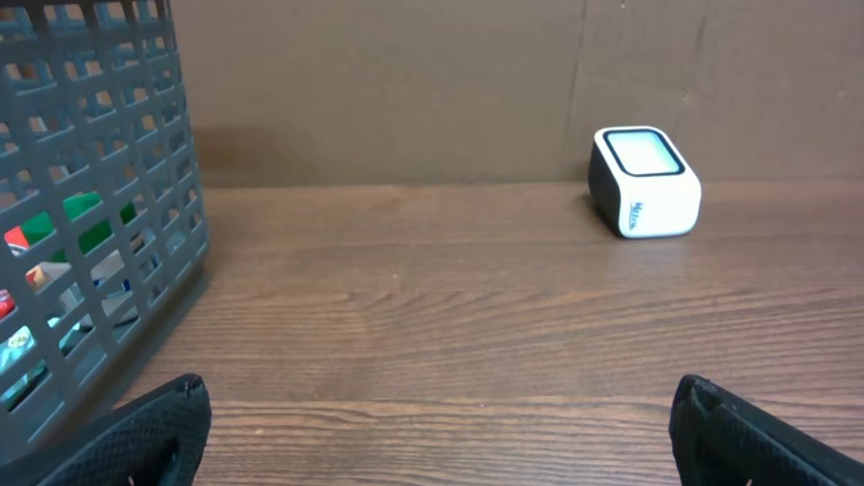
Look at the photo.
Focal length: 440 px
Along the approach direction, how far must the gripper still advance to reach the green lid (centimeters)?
Around 14.2 cm to go.
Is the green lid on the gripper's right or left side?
Going by the photo, left.
